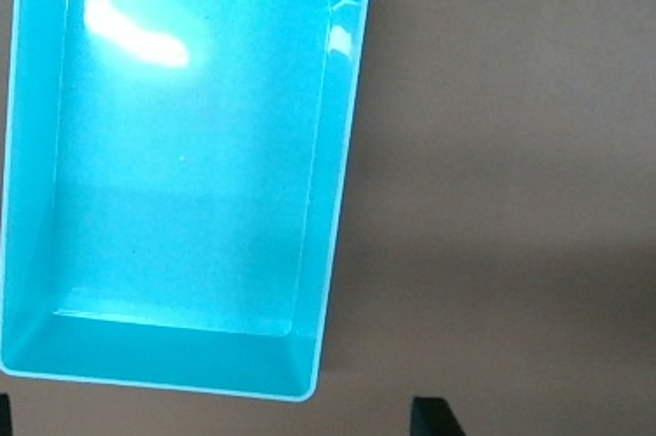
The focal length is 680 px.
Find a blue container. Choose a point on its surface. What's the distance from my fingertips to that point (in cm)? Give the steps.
Where the fingertips would meet: at (210, 435), depth ≈ 16.4 cm
Blue container: at (184, 77), depth ≈ 57.2 cm
Ahead = object depth - fingertip depth = 57.2 - 16.4 = 40.8 cm
Right of the fingertips ≈ -4.8 cm
Down from the fingertips ≈ -14.9 cm
Distance = sqrt(ahead^2 + right^2 + down^2) = sqrt(40.8^2 + (-4.8)^2 + (-14.9)^2) = 43.7 cm
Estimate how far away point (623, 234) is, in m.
0.60
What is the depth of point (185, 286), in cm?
60.2
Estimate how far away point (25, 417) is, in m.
0.62
